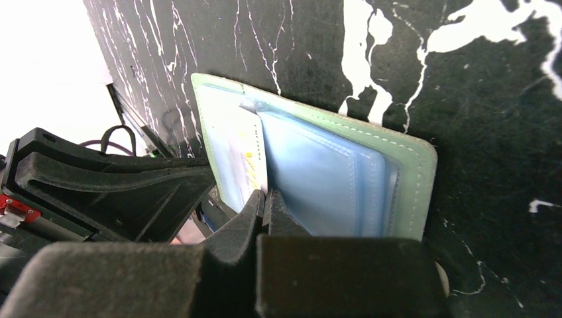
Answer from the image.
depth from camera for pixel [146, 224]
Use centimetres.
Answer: 20.3
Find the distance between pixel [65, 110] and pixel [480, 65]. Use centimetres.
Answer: 69.8
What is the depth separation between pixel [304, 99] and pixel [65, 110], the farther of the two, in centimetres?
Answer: 45.1
